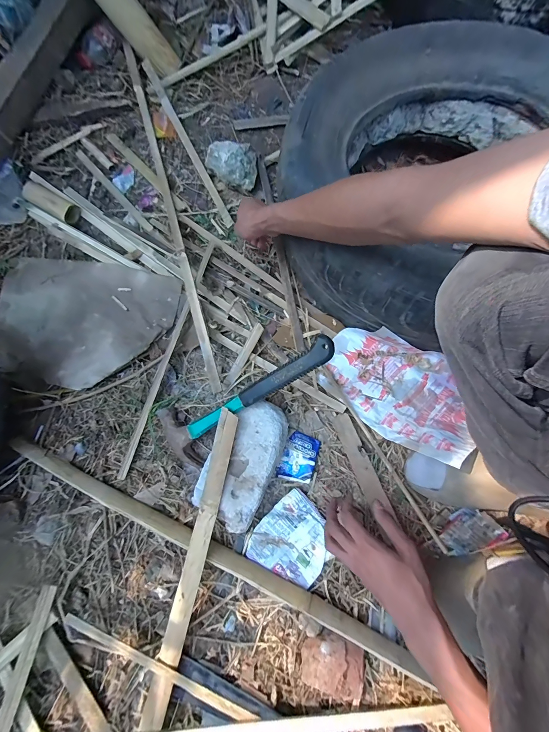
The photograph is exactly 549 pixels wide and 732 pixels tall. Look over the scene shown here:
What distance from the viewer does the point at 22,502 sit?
0.512 m

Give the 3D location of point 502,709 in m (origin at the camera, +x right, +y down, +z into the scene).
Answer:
(0.181, 0.272, 0.233)

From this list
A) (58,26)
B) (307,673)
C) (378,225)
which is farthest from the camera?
(58,26)

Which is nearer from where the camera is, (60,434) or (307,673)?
(307,673)

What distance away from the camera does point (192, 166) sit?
2.255ft

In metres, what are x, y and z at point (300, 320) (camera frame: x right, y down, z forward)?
(0.053, -0.094, 0.600)

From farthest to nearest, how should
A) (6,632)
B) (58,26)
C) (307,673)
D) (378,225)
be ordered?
(58,26) → (6,632) → (307,673) → (378,225)

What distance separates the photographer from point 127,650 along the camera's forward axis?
0.408 metres

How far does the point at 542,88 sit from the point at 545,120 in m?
0.054

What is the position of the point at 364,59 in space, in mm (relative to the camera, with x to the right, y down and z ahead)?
(170, -579, 554)

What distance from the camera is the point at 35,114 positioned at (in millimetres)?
673

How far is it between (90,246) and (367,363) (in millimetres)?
637

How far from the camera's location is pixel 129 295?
0.613 meters

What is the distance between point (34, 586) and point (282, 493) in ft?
1.380

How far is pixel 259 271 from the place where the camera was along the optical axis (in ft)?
2.125

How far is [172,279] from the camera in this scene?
0.625 metres

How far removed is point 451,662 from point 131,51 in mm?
1329

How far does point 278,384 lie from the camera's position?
0.445 m

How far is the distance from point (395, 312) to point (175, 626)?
562mm

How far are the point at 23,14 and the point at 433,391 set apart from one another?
1.163m

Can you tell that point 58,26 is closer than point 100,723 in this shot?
No

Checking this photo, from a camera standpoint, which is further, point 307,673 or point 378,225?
point 307,673

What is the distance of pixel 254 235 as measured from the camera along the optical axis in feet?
1.698
